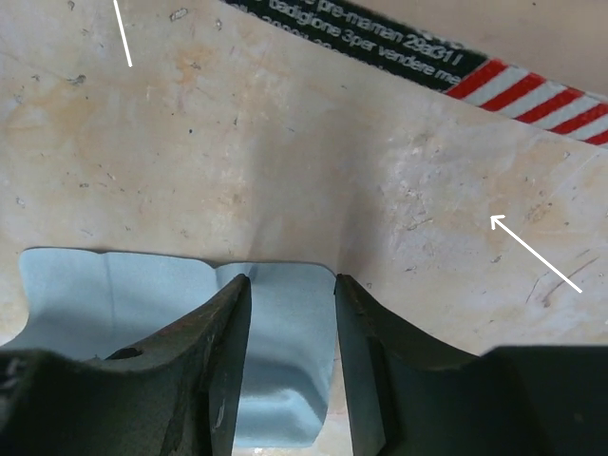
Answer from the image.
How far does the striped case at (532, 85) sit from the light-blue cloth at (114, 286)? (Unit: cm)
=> Around 16.0cm
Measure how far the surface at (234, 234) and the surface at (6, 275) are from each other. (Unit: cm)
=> Around 10.3cm
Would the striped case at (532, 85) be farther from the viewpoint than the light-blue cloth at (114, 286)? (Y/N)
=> N
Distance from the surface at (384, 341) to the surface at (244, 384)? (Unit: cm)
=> Around 9.9cm
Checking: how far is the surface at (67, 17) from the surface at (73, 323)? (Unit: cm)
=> Around 12.1cm
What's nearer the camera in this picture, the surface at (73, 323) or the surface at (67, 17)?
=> The surface at (67, 17)
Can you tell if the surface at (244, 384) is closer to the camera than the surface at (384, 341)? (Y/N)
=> N
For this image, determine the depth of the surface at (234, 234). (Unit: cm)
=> Around 14.6cm
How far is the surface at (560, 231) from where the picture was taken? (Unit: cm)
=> Around 13.9cm
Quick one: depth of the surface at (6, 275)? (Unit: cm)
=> Around 15.8cm
